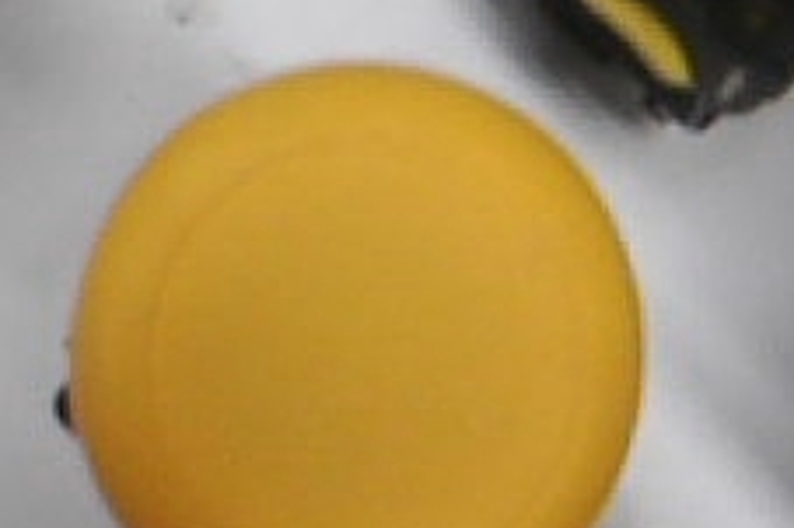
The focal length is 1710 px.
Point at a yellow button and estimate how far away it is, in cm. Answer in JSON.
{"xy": [358, 386], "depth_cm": 11.3}
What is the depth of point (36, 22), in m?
0.181
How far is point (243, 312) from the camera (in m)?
0.112
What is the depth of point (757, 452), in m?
0.193
